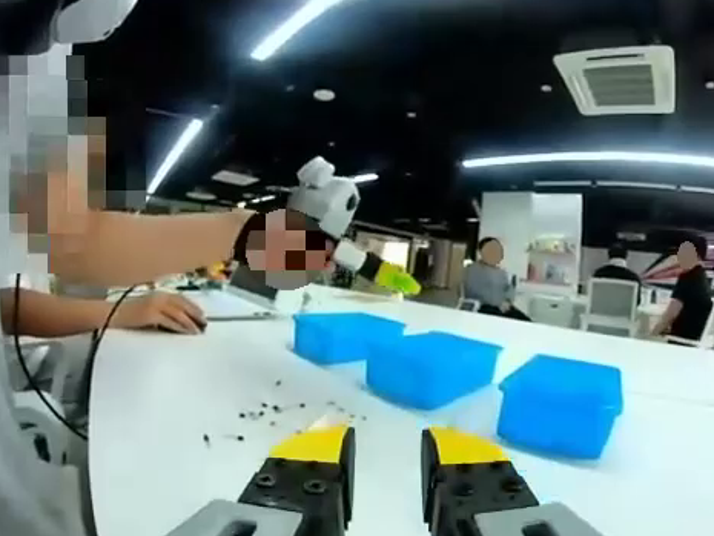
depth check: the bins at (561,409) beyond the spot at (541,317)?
Nope.
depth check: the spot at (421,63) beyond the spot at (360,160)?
Nope.
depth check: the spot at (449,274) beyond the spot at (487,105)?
Yep.
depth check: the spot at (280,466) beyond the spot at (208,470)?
Nope.
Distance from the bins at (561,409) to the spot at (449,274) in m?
4.55 m.
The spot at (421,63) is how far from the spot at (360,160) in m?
2.46 m.
